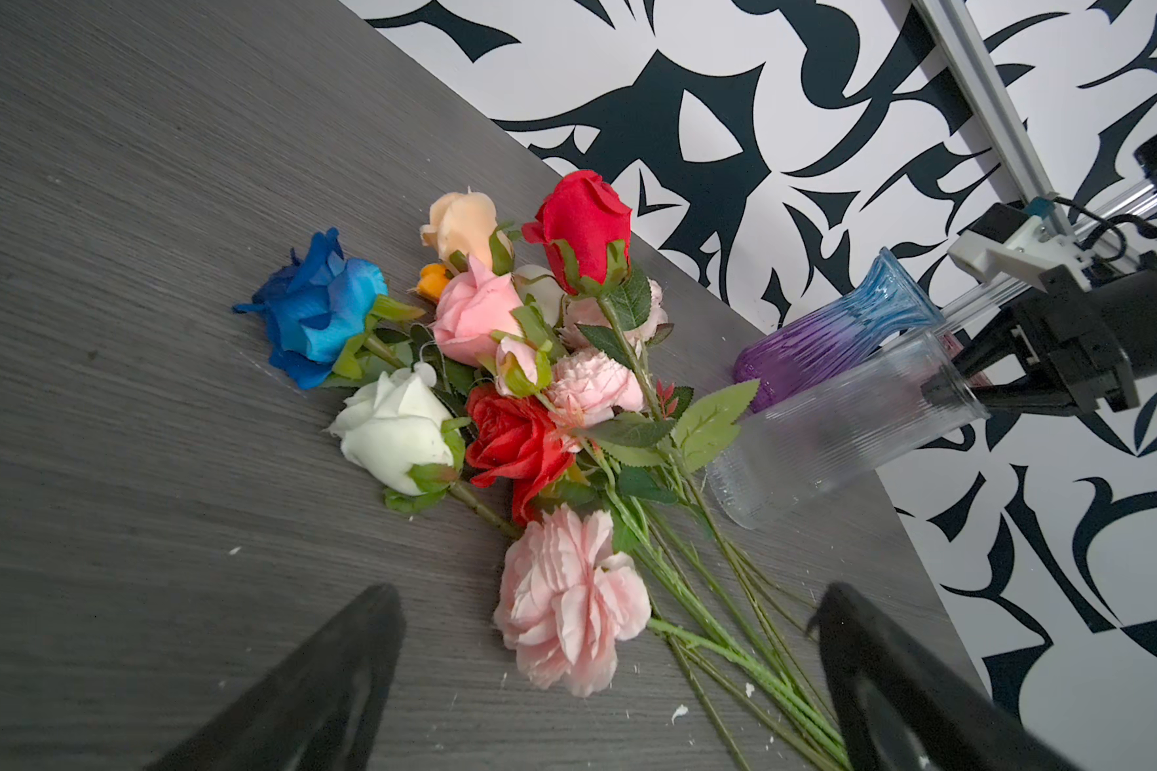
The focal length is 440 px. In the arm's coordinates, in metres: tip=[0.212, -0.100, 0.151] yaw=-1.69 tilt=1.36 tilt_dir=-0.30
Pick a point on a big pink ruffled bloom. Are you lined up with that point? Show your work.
Big pink ruffled bloom: at (572, 599)
Where the gripper would land, going straight down: (361, 736)
Gap right in the image: about 0.060 m
Gap up in the image: about 0.044 m
Image right, in the arm's axes = (cos(yaw), sin(yaw)) = (cos(-1.69), sin(-1.69)) = (-0.119, -0.993)
Image up, in the arm's axes = (-sin(yaw), cos(yaw)) = (0.993, -0.119)
Move = gap right * image right + gap up * image up = 0.060 * (-0.119, -0.993) + 0.044 * (0.993, -0.119) = (0.037, -0.065) m
Target = tip + move = (0.212, -0.100) + (0.037, -0.065) = (0.249, -0.165) m
Distance to move = sqrt(0.037^2 + (-0.065)^2) = 0.075 m
Lined up (within 0.02 m)? 0.075 >= 0.02, so no
